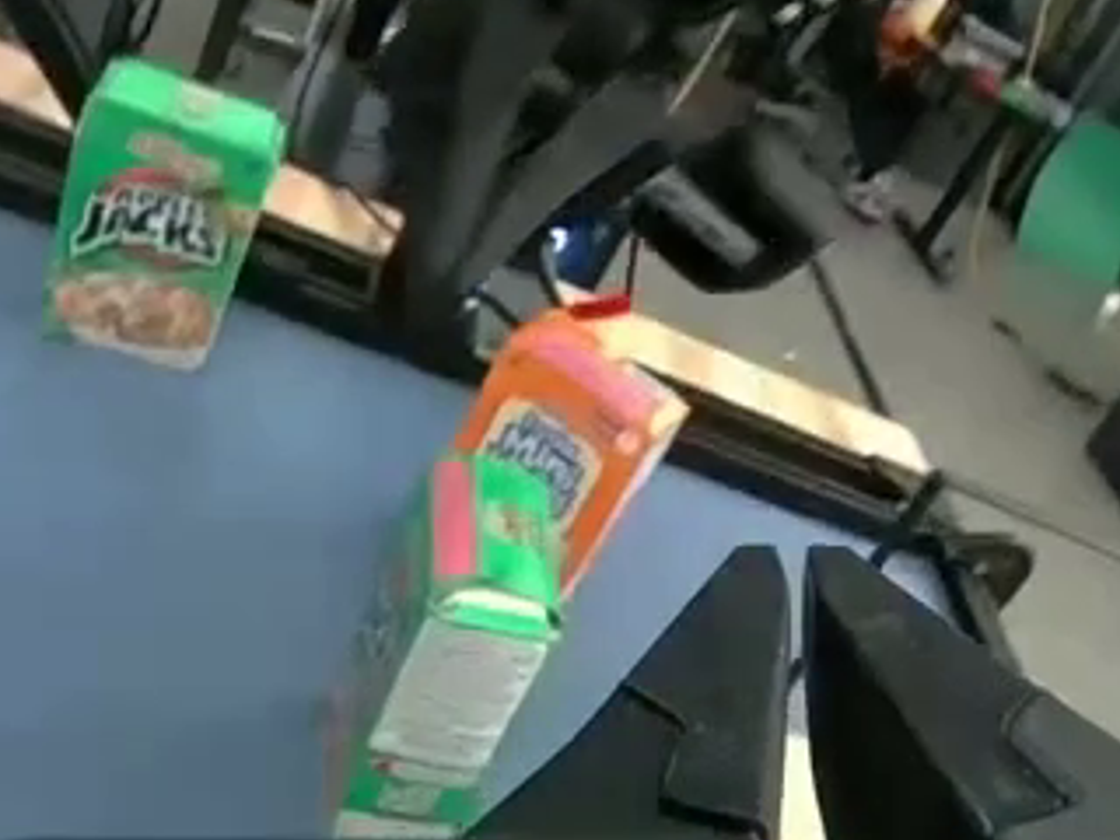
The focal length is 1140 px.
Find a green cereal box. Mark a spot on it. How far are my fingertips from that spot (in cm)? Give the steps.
Where the fingertips would meet: at (816, 610), depth ≈ 10.9 cm
Green cereal box: at (180, 145), depth ≈ 49.2 cm
Forward = object depth - fingertip depth = 49.2 - 10.9 = 38.3 cm
Right of the fingertips ≈ -23.9 cm
Down from the fingertips ≈ -13.6 cm
Straight-line distance = √(forward² + right² + down²) = √(38.3² + (-23.9)² + (-13.6)²) = 47.1 cm
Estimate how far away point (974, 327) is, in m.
4.260
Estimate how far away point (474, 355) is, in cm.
65.2
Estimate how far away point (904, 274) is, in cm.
442.1
